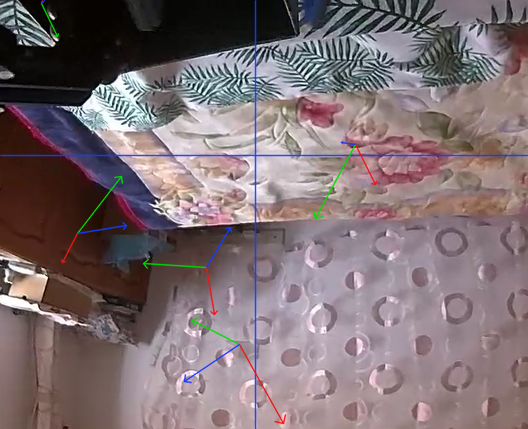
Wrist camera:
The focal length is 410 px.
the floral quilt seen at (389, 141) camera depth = 0.9 meters.
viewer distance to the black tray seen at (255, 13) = 0.2 meters.
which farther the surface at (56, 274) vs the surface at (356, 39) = The surface at (56, 274).
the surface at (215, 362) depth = 2.0 meters.
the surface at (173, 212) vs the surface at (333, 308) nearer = The surface at (173, 212).
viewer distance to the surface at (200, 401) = 1.9 meters.
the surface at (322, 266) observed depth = 2.0 meters.
